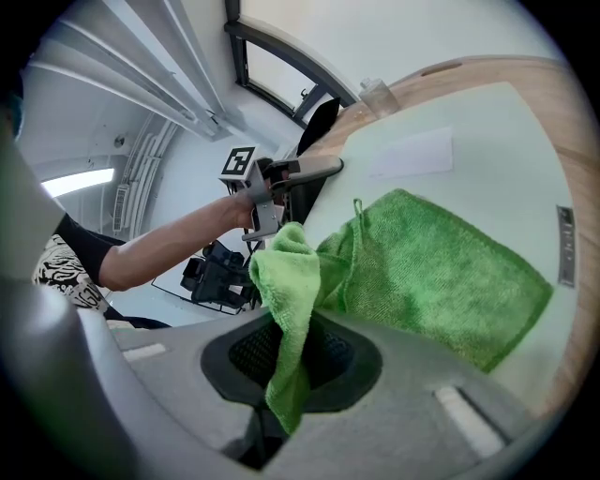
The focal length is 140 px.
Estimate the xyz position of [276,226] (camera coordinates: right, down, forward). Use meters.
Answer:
(-0.031, -0.017, 0.200)

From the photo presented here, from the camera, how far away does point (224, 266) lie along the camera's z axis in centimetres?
163.3

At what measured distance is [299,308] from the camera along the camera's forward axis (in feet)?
0.268

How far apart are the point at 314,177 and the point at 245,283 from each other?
1807mm

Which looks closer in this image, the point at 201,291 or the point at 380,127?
the point at 380,127

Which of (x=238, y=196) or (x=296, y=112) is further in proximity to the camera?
(x=296, y=112)

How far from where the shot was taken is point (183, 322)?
2079mm

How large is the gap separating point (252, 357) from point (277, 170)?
209 mm

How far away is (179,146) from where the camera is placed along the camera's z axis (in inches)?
73.13

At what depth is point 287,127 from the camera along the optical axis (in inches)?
60.87

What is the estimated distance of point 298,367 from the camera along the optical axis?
7.9cm

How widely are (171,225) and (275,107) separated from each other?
78.91 inches

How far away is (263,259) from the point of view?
0.091m

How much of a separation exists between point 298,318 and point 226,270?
185.5 cm

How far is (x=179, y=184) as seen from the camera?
6.936 feet

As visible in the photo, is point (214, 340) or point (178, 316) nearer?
point (214, 340)

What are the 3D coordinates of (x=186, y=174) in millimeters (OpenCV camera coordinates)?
(-2060, -1169, 2091)
